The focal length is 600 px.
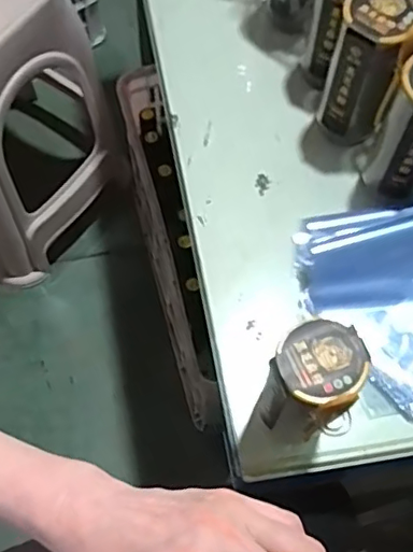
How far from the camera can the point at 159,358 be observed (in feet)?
3.810

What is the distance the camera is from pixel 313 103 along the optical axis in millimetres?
708

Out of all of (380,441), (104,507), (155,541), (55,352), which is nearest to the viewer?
(155,541)

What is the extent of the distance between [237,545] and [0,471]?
14.4 cm

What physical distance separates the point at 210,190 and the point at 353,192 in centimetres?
14.7

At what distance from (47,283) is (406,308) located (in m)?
0.839

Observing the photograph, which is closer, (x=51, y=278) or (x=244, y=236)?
(x=244, y=236)

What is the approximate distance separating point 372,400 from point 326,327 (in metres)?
0.136

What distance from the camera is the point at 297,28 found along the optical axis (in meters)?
0.739

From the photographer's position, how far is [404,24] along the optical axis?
0.574 m

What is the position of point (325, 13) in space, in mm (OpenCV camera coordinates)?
(110, -239, 643)

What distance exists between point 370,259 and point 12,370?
2.696 feet

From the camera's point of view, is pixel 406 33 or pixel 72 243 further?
pixel 72 243

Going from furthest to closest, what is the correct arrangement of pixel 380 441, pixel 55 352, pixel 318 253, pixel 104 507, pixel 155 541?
pixel 55 352 > pixel 318 253 > pixel 380 441 > pixel 104 507 > pixel 155 541

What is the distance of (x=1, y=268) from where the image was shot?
1.219 metres

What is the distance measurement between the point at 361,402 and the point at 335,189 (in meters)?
0.232

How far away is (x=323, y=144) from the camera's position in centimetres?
68.8

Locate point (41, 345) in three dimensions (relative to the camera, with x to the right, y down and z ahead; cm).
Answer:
(-33.5, 14.4, 119.3)

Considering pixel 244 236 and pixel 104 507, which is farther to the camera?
pixel 244 236

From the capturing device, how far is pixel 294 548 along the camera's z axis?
0.921ft

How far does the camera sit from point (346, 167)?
0.675 m

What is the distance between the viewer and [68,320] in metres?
1.210

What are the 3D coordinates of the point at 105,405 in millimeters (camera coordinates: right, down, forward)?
(-198, 255, 1145)
